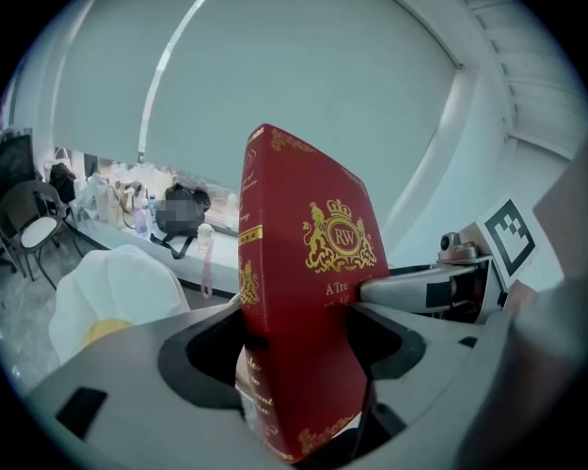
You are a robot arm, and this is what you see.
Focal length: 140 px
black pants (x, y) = no black pants visible
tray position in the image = tray not found
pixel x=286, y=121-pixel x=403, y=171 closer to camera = pixel x=286, y=121
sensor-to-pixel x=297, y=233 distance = 102 mm
